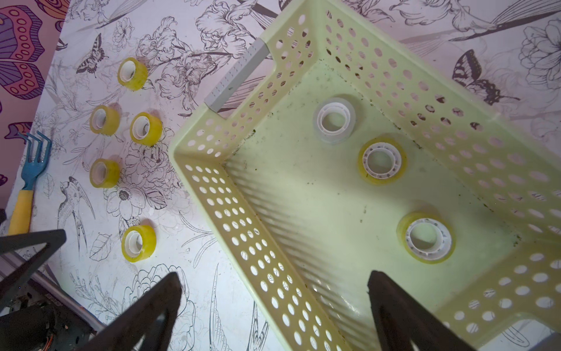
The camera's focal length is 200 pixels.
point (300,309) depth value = 18.9 centimeters
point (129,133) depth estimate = 34.4 centimeters
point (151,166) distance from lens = 32.0 centimeters
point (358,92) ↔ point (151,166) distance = 32.2 centimeters
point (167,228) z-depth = 29.7 centimeters
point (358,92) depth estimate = 23.5 centimeters
